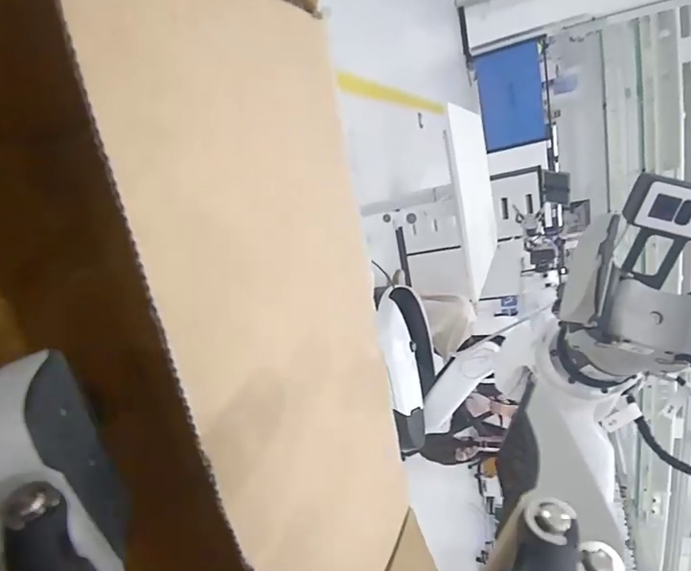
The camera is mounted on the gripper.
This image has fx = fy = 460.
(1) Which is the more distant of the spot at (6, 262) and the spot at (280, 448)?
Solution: spot at (6, 262)
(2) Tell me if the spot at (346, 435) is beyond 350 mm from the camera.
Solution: No.
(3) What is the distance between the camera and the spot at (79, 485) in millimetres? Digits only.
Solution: 79
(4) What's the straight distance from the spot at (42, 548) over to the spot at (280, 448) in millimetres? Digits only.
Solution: 80
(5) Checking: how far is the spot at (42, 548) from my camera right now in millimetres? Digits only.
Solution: 62
